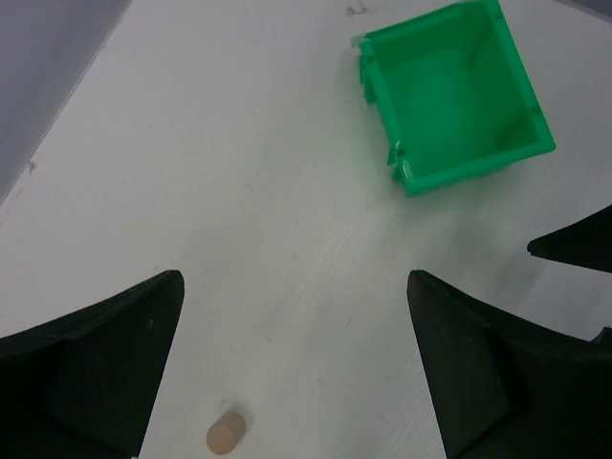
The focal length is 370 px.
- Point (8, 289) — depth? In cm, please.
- It's 43.4 centimetres away.
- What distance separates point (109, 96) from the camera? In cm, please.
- Looks like 44.8 centimetres.
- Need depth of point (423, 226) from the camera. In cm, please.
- Maybe 38.4 centimetres.
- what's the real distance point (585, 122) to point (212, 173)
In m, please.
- About 0.398 metres, straight-line.
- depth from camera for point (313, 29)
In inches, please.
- It's 16.8 inches away.
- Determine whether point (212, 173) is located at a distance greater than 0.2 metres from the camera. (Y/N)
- Y
